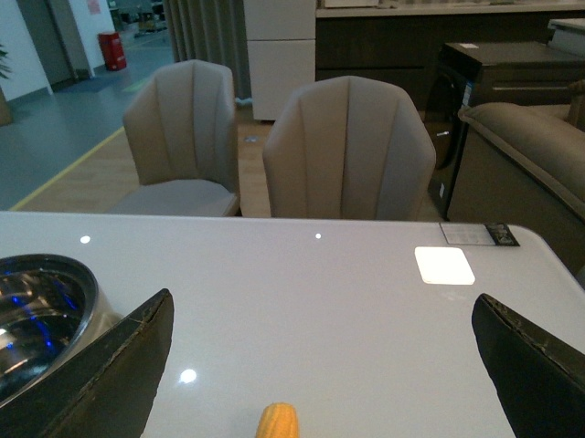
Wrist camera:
The side-to-side move that centers the gripper on the corn near column 279, row 423 is 22 millimeters to the left.
The forward distance from the fingertips along the gripper's axis to the corn near column 279, row 423 is 141 millimeters.
